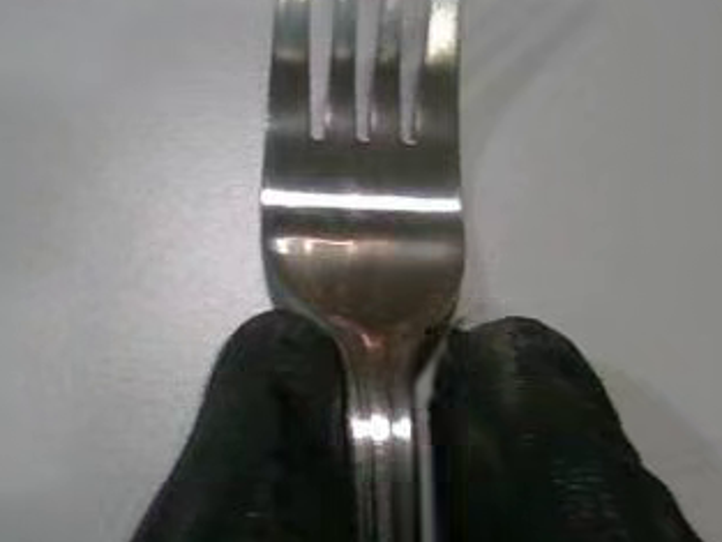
Operator: Estimate depth: the fork at (365,236). (Unit: inches) Answer in a sentence.
Robot: The fork at (365,236) has a depth from the camera of 4.1 in.
Operator: Estimate the distance from the camera to the point at (607,434). (Unit: inches) Answer in a sentence.
Robot: From where the picture was taken, the point at (607,434) is about 2.9 in away.
Operator: Guess how far the point at (296,264) is from the lens. (Unit: inches) Answer in a sentence.
Robot: The point at (296,264) appears at a camera distance of 4.1 in.
Operator: Is the point at (494,423) more remote from the camera than the point at (423,181)?
Robot: no
